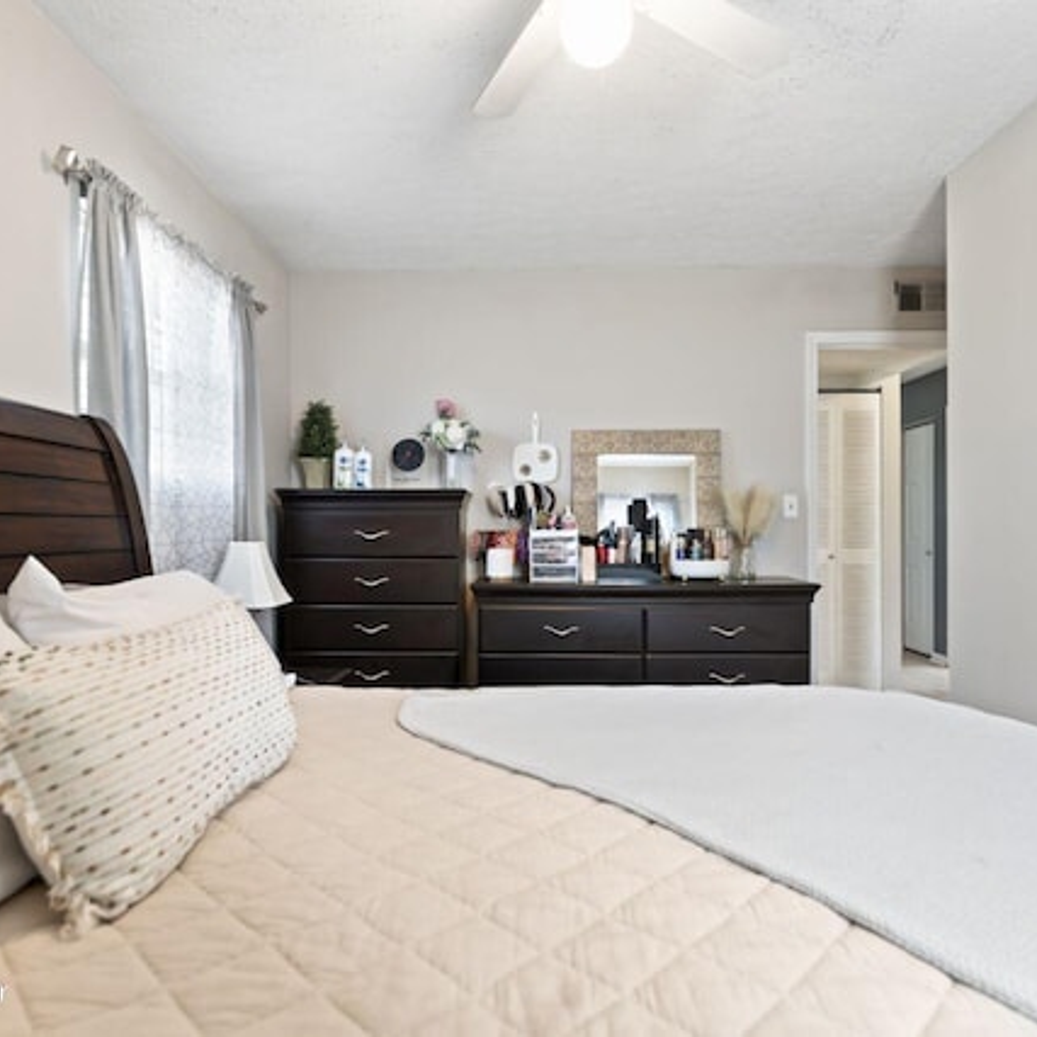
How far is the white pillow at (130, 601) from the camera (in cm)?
114.7
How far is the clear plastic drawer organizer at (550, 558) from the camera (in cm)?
323.0
